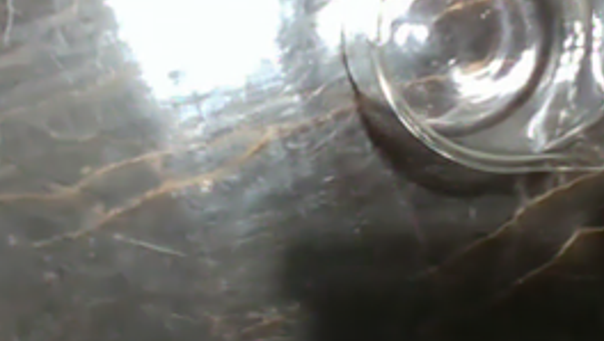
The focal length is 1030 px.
The empty cup at 515,8 appears at a camera distance of 40.0 cm.
The segment joining point 12,230 and the empty cup at 515,8 has a length of 21.1 cm.
The picture puts point 259,46 at a depth of 39.6 cm.
The estimated depth of point 465,17 from the camera is 40.0 cm.
The distance from the camera to point 12,230 is 39.6 cm.
Point 383,207 has a depth from the camera of 40.3 cm.
